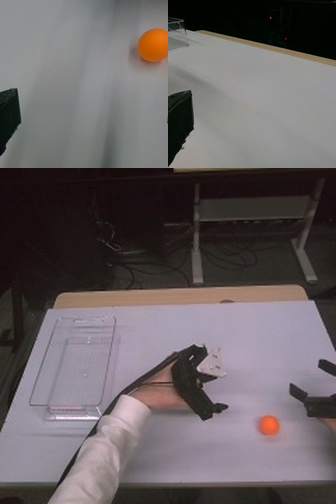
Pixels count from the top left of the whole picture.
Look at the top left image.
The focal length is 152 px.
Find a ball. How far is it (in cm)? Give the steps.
Pixel: (155, 45)
Edges: (155, 28), (155, 61)
Span in the image = 61 − 28 = 33 px
True span ≈ 3.9 cm
Depth = focal length × true span ÷ span in the image = 152 × 3.9 ÷ 33 = 18.0 cm
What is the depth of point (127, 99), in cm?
18.4
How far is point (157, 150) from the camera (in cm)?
15.6
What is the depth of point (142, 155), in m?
0.157
